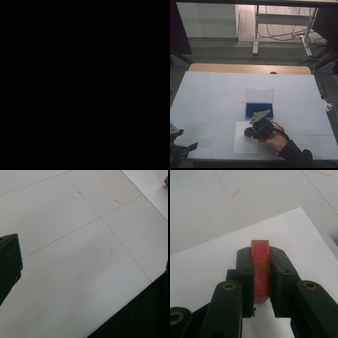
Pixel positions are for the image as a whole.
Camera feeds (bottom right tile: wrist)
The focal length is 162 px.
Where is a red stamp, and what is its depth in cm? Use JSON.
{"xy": [260, 270], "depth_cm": 9.2}
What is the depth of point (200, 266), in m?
0.149
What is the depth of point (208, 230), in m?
0.165
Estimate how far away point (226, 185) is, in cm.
18.9
